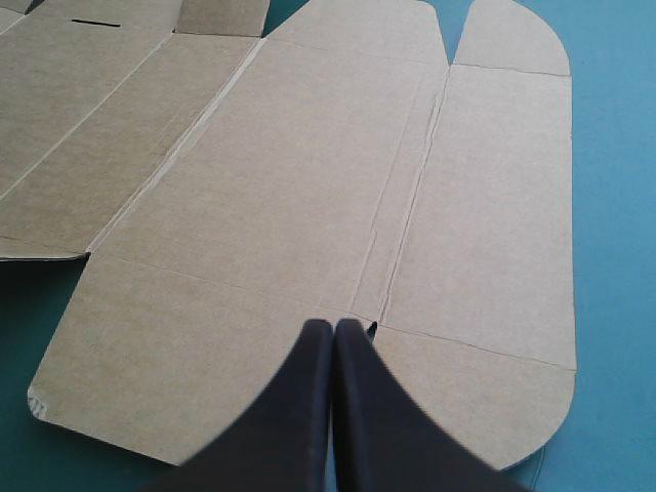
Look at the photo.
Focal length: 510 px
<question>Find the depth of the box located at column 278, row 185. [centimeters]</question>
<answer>35.4 cm</answer>
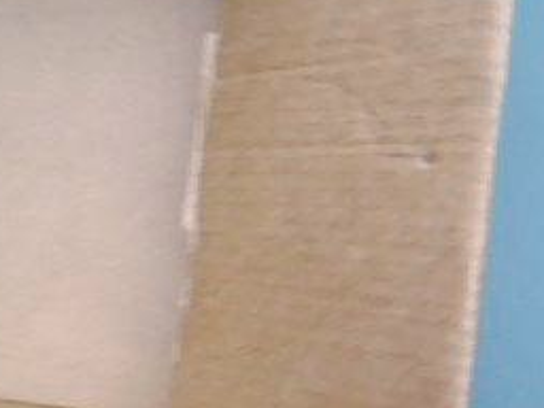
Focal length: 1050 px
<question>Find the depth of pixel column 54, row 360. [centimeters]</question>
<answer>34.6 cm</answer>
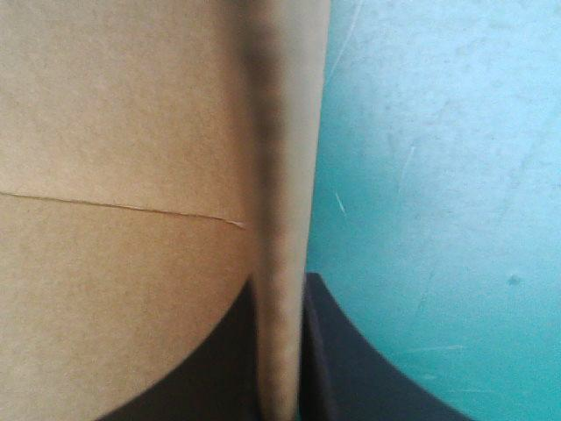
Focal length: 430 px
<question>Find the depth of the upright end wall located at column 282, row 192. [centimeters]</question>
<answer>17.4 cm</answer>
